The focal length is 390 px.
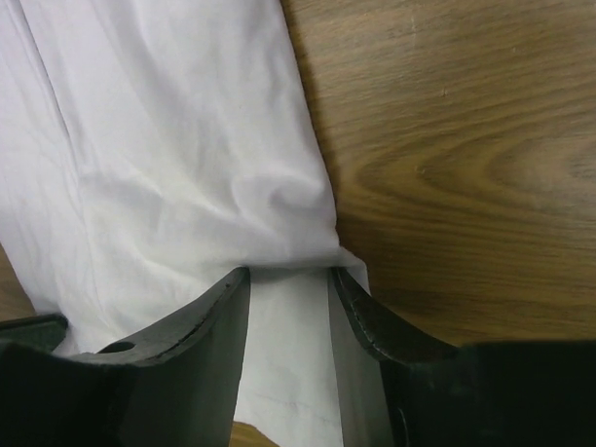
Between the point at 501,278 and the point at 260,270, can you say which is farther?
the point at 260,270

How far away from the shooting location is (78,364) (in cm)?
4.2

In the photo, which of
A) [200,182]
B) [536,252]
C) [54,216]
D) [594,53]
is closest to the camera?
[594,53]

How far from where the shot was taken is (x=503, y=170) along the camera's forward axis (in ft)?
0.36

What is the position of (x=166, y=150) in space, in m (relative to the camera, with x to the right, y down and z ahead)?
(-0.055, -0.031, 0.161)

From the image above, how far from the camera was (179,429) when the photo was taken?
6.7 cm

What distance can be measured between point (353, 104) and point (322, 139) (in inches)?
0.64

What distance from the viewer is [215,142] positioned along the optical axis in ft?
0.48

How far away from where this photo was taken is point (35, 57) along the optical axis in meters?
0.18

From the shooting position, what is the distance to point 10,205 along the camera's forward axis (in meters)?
0.24

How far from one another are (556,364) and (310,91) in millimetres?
113

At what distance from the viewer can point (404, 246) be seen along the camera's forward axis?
134 mm

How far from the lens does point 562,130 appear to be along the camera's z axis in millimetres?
101

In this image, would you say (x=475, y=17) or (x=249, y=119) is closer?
(x=475, y=17)

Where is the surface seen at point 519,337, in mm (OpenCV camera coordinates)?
(74, 38, 126)

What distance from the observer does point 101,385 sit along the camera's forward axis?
0.153 ft

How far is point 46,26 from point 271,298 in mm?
158

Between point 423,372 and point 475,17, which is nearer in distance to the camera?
point 423,372

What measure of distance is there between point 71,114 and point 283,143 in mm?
115

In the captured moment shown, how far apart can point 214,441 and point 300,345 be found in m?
0.08

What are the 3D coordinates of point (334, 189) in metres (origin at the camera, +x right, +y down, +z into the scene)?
(0.013, -0.012, 0.138)

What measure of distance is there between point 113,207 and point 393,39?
5.87 inches

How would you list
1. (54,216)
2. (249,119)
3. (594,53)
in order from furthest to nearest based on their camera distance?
1. (54,216)
2. (249,119)
3. (594,53)
